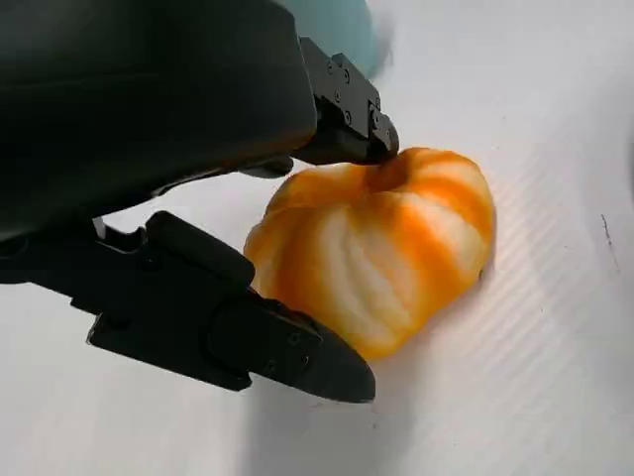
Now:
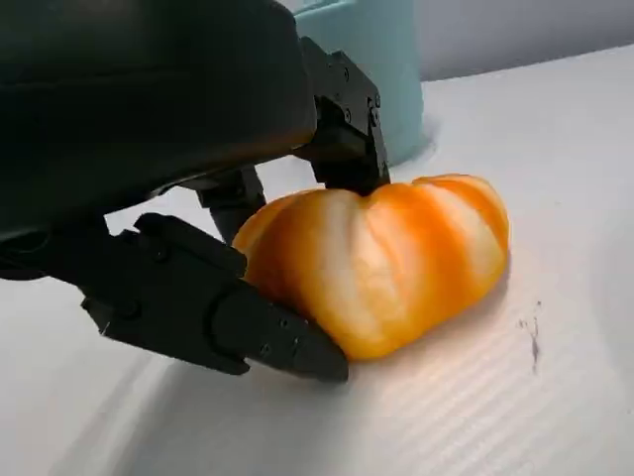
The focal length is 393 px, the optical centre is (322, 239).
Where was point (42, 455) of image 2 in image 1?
[153, 406]
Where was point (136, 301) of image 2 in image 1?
on the gripper
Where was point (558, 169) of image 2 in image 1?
[513, 72]
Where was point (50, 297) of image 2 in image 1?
hidden
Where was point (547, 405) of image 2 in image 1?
[490, 317]
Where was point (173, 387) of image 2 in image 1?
hidden
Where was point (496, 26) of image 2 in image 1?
out of view
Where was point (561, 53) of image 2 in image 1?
out of view
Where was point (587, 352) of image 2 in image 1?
[523, 269]
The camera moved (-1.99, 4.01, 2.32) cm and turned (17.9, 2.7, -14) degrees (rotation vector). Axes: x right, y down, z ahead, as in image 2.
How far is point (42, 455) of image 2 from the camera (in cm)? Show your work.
In image 1: (153, 406)
Lens distortion: small
Corrected for the turn = (153, 406) rotated by (-17.9, -2.7, 14) degrees = (34, 521)
Parallax in y = 521 - 455 = 66 px
Pixels from centre = 521 - 239 = 282 px
Depth = (focal length × move down - pixels from centre × move ahead) / parallax = (393 × 4.01 - 282 × 2.32) / 66 = (1575.93 - 654.24) / 66 = 921.69 / 66 = 14.0 cm
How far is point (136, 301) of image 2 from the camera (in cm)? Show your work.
In image 1: it moves with the camera, so can't triangulate
Estimated depth ≈ 7.7 cm
